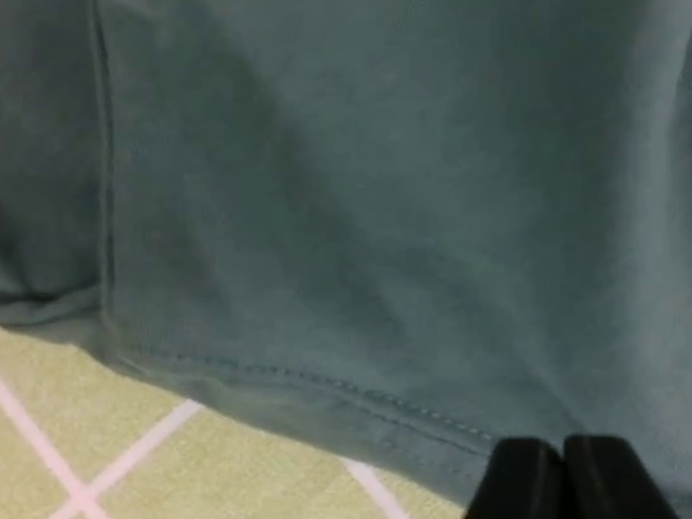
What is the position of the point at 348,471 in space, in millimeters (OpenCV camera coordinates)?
(1, 38, 213)

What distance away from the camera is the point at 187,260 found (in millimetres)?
186

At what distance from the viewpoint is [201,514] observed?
21.7 cm

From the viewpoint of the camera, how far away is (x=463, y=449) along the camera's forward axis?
7.50 inches

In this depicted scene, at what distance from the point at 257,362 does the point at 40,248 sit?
0.057 meters

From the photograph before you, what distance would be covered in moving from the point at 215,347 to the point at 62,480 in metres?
0.056

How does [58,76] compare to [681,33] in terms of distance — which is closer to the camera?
[681,33]

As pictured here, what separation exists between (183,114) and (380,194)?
0.036 meters

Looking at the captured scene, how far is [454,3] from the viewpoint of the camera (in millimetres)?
209

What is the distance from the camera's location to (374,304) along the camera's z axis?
0.648 feet

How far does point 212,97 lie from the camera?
0.205 metres

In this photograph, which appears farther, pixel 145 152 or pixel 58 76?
pixel 58 76

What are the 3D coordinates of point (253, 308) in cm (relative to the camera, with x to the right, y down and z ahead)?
(-1.4, 0.8, 18.7)

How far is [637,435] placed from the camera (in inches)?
7.57

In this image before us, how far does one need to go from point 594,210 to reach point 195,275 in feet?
0.220

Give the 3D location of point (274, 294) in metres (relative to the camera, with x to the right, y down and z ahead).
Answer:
(-0.011, 0.006, 0.189)

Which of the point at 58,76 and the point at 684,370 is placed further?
the point at 58,76

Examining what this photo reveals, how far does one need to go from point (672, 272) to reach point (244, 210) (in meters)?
0.073

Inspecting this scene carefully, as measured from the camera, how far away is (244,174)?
0.656ft

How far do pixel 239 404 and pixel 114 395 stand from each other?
0.103 ft

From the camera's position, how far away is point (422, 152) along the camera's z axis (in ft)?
0.679
